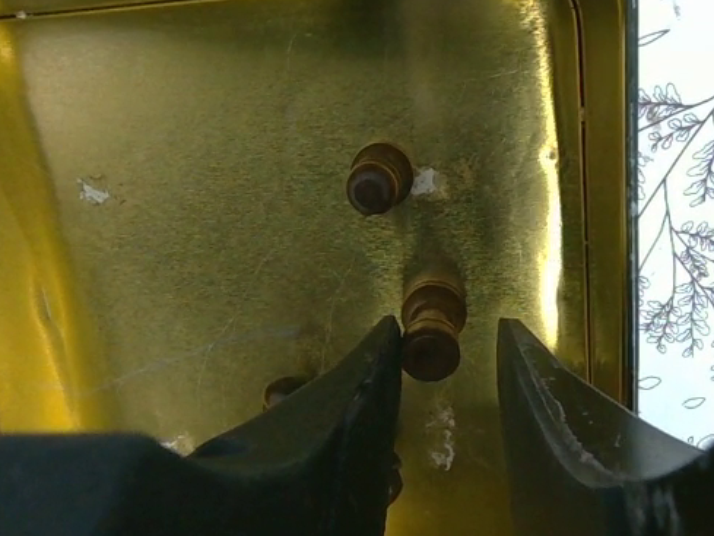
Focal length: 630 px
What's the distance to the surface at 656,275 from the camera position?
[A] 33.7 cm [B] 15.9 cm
B
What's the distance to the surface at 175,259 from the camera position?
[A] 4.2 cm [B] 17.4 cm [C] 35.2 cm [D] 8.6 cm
B
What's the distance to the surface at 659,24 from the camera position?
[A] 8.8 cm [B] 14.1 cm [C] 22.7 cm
B
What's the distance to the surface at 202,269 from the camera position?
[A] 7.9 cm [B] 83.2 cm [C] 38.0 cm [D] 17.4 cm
D
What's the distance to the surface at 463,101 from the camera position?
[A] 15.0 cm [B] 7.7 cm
A
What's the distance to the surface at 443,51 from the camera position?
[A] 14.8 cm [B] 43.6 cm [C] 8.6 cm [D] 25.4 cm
A
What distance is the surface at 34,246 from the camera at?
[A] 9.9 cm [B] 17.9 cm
B
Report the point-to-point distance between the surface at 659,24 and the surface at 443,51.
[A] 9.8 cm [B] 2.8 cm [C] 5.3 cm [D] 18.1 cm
C
